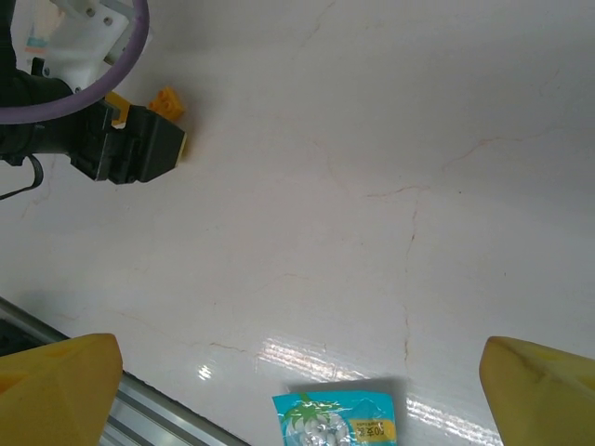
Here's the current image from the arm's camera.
Give me the range from the camera to point (x=529, y=400).
[A] 3.8 centimeters
[B] 7.6 centimeters
Answer: [B] 7.6 centimeters
Who's closer to the camera, point (x=469, y=299) or point (x=546, y=379)?
[A] point (x=469, y=299)
[B] point (x=546, y=379)
Answer: [B] point (x=546, y=379)
From the camera, how far is point (x=582, y=164)?
[A] 13.1 centimeters
[B] 20.9 centimeters
Answer: [B] 20.9 centimeters
For this image, is point (x=582, y=138) less than 10 centimeters away from the camera?
[A] No
[B] Yes
Answer: [A] No
Tell me if point (x=354, y=55) is nearer to the camera than 50 centimeters.
[A] Yes
[B] No
Answer: [A] Yes
How far back from the lens is point (x=67, y=379)?
[A] 7.5 centimeters
[B] 3.4 centimeters
Answer: [A] 7.5 centimeters
Let me check the distance from point (x=354, y=55) to point (x=582, y=164).
[A] 8.8 centimeters
[B] 17.1 centimeters
Answer: [B] 17.1 centimeters
